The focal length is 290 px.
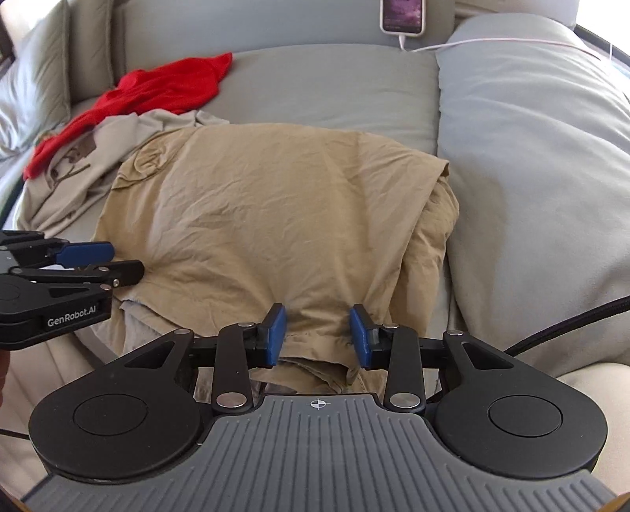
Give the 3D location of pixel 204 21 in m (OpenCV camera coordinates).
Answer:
(-0.294, -0.569, 0.514)

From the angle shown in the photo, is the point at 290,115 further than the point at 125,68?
No

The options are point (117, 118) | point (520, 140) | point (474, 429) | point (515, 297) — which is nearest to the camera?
point (474, 429)

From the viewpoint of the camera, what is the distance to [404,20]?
0.415 m

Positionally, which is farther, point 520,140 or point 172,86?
point 172,86

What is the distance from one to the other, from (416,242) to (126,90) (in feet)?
1.840

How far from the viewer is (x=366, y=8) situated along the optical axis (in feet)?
1.406

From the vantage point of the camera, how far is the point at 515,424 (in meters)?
0.045

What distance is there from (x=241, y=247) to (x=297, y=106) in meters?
0.268

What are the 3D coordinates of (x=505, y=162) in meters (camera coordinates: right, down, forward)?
(0.161, -0.079, 0.215)

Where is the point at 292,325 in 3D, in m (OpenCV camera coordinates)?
(-0.016, 0.038, 0.151)

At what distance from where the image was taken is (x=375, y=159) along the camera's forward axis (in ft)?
0.672

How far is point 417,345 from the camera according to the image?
3.26 inches

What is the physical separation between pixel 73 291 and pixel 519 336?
0.263 m

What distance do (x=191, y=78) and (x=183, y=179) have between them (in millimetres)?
371

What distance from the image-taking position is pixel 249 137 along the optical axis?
0.737 feet

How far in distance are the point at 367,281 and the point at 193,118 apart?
0.345m

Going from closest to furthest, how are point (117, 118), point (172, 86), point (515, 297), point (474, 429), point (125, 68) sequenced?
point (474, 429) < point (515, 297) < point (117, 118) < point (172, 86) < point (125, 68)

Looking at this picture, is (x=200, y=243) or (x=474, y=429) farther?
(x=200, y=243)

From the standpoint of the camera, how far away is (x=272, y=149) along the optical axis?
212 millimetres

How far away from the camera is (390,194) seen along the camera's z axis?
18.5cm

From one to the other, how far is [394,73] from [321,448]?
0.488 meters

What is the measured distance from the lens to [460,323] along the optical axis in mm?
179
